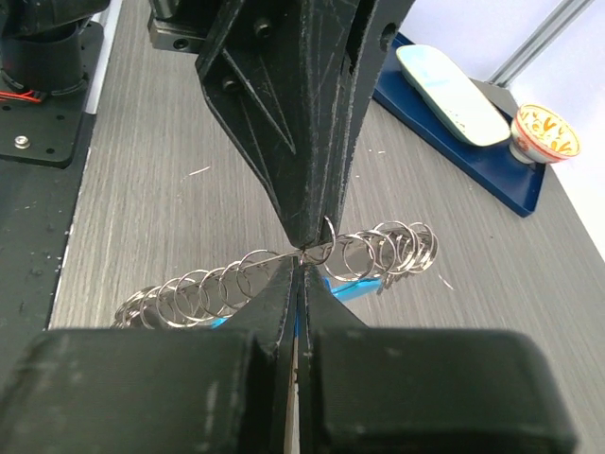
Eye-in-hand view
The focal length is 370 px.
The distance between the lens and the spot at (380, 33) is 12.3 cm.
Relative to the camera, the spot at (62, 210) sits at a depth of 30.0 cm.
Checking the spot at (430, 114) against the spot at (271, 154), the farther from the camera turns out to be the spot at (430, 114).
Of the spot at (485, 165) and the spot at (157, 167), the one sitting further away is the spot at (485, 165).
